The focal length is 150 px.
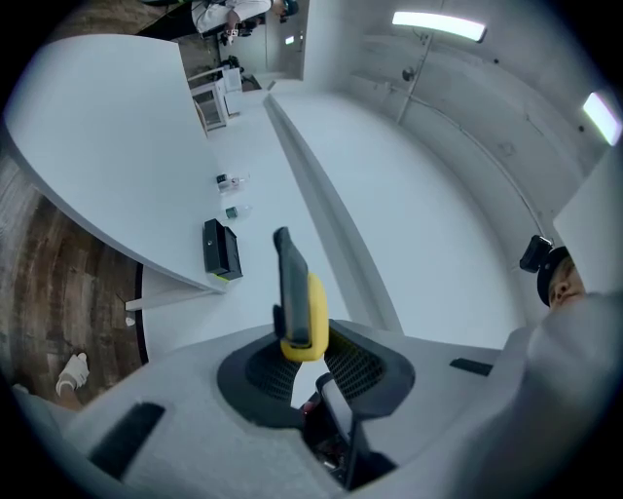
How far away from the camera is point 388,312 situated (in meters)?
0.602

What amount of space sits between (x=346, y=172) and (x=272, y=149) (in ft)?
2.590

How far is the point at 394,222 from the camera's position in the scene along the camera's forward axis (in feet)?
2.426

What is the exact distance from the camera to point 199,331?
0.582m

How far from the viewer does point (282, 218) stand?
874mm

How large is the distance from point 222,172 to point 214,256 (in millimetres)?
890

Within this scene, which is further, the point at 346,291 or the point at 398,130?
the point at 398,130

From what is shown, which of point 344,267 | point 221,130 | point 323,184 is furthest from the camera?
point 221,130

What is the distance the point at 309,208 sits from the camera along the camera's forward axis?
91.7 centimetres

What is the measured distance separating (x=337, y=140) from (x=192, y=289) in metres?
1.412

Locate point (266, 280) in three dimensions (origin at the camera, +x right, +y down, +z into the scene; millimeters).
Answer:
(-230, 160, 722)

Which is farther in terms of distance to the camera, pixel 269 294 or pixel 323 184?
pixel 323 184

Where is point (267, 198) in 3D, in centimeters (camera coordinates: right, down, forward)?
(-29.6, -33.8, 93.2)

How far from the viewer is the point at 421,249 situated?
69.5 centimetres

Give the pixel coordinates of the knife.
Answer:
[297,297]

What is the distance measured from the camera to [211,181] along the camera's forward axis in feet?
2.576

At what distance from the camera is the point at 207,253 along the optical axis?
0.528 metres

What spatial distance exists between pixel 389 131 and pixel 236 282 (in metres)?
2.086
